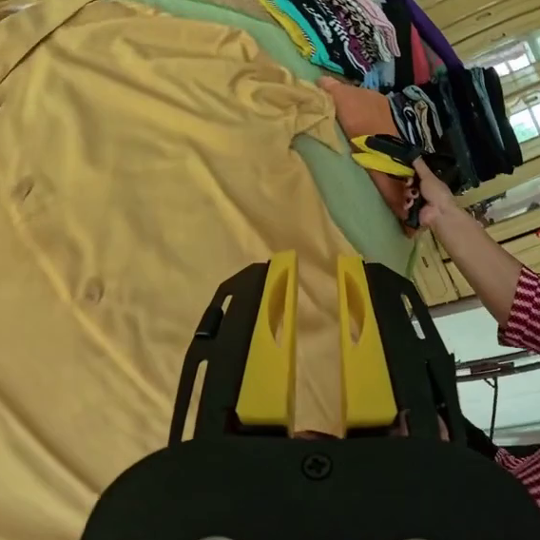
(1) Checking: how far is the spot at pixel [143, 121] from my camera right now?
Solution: 0.212 metres
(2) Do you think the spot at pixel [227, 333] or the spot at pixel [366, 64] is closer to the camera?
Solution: The spot at pixel [227, 333]
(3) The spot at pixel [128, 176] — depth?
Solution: 0.196 metres
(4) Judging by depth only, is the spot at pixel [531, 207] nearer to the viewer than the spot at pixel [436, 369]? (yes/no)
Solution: No
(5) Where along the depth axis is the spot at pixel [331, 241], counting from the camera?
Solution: 0.339 metres
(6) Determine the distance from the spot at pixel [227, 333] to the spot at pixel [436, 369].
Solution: 0.066 metres
